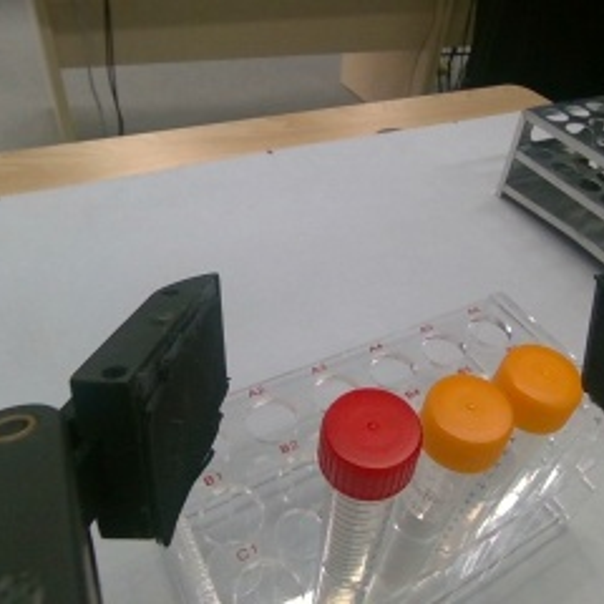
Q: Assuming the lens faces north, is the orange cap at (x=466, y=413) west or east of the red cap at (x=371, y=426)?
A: east
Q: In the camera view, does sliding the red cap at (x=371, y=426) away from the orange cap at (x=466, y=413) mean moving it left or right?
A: left
